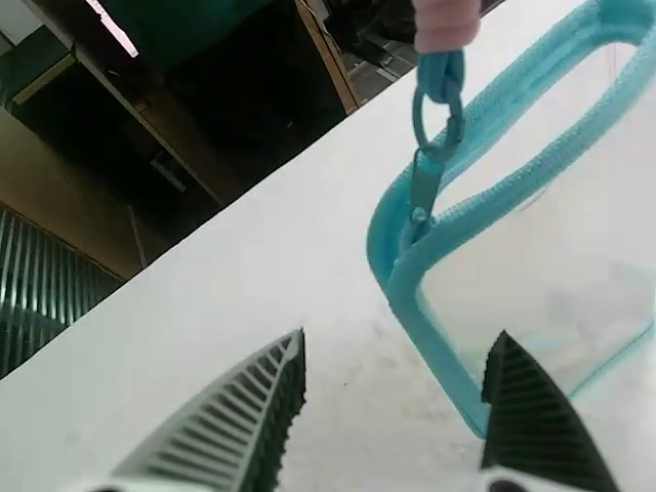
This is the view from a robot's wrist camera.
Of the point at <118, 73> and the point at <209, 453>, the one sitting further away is the point at <118, 73>.
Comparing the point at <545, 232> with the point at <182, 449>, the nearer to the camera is the point at <182, 449>.
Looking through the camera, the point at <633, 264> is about 11.2 inches away.
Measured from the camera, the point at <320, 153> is 19.2 inches away.
